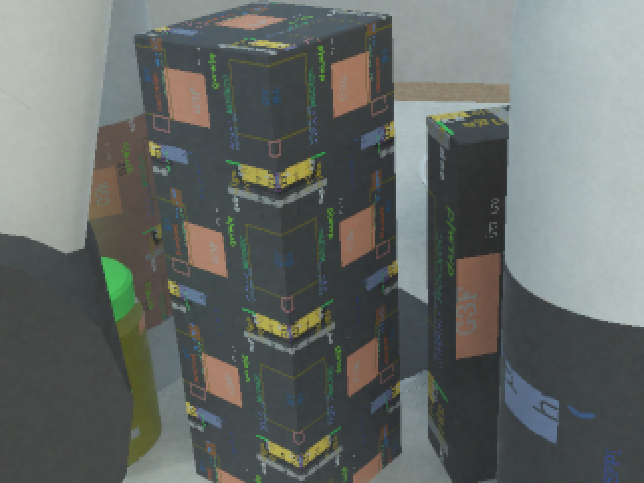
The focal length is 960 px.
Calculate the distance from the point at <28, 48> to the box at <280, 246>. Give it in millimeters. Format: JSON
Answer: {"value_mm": 166}
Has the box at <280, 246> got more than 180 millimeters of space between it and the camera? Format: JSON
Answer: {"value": true}
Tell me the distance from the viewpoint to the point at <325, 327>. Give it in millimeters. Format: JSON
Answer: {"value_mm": 393}
